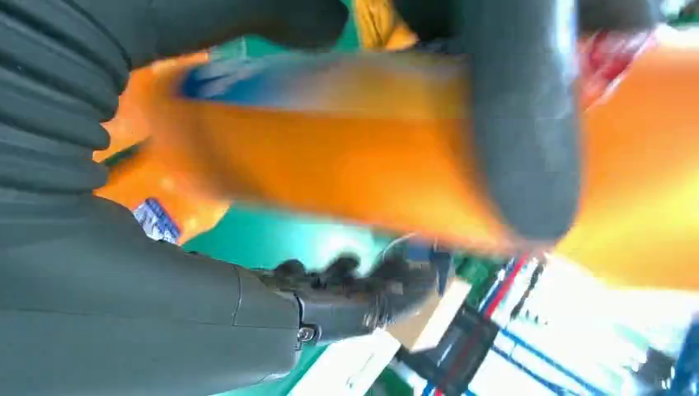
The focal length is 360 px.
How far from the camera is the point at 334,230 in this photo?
1.912ft

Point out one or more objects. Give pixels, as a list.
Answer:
- blurred bottle [330,157]

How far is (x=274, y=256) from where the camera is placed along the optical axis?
1.613 ft
